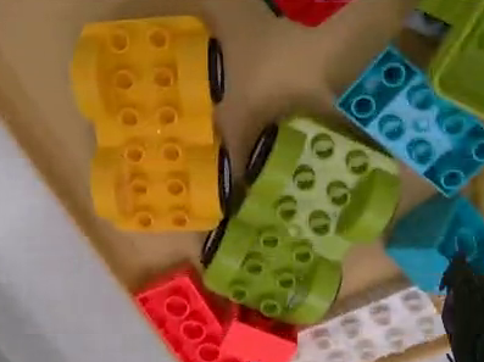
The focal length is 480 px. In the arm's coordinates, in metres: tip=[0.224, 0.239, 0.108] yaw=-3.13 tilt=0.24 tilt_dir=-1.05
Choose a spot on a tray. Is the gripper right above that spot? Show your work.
Tray: pixel (5, 10)
Going straight down, the gripper lands at: (245, 128)
Gap right in the image ≈ -0.110 m
Gap up in the image ≈ 0.055 m
Image right, in the arm's axes = (cos(yaw), sin(yaw)) = (cos(-3.13), sin(-3.13)) = (-1.000, -0.012)
Image up, in the arm's axes = (-sin(yaw), cos(yaw)) = (0.012, -1.000)
Move = gap right · image right + gap up · image up = -0.110 · (-1.000, -0.012) + 0.055 · (0.012, -1.000) = (0.111, -0.054) m
Goal = tip + move = (0.224, 0.239) + (0.111, -0.054) = (0.335, 0.185) m
Distance to move = √(0.111² + (-0.054)²) = 0.123 m
Lined up (within 0.02 m)? 0.123 ≥ 0.02, so no
